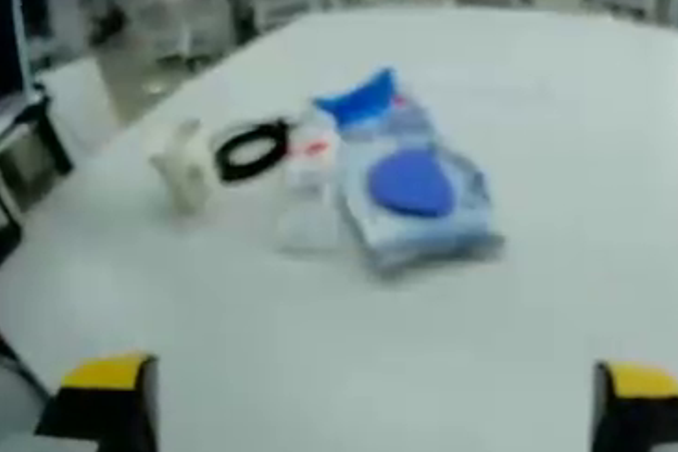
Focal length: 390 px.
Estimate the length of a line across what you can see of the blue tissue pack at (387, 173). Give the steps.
Real span: about 12.8 cm
Edges: (340, 187), (458, 154)
Apparent span = sqrt((458 - 340)^2 + (187 - 154)^2) = 123 px
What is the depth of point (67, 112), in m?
1.532
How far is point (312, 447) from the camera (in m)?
0.196
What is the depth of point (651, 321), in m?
0.220
